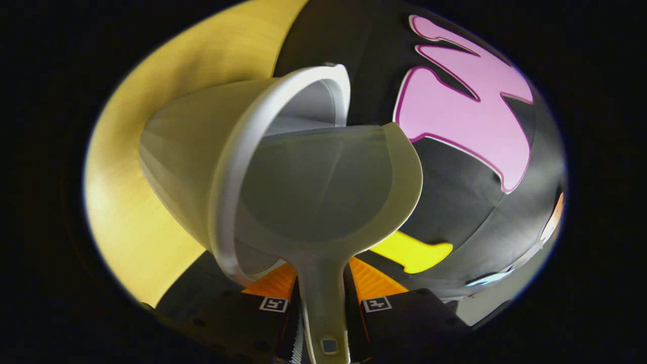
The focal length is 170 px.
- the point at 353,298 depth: 7.8 centimeters.
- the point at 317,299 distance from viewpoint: 8.7 centimeters.
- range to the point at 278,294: 8.0 centimeters.
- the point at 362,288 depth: 8.9 centimeters.
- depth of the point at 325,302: 8.5 centimeters.
